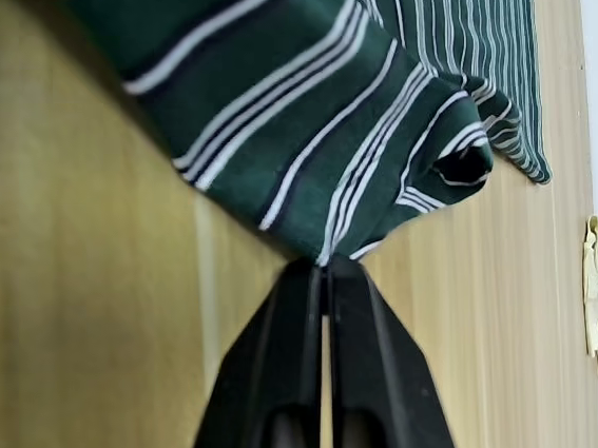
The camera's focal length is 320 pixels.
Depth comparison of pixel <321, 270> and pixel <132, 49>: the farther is pixel <321, 270>.
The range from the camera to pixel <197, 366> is 8.6 cm.
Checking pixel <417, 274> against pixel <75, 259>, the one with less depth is pixel <75, 259>.
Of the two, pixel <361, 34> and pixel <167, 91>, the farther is pixel <361, 34>.
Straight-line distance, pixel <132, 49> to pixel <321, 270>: 6.9 cm.
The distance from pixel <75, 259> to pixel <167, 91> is 4.2 cm.
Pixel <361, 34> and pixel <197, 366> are 10.7 cm apart.
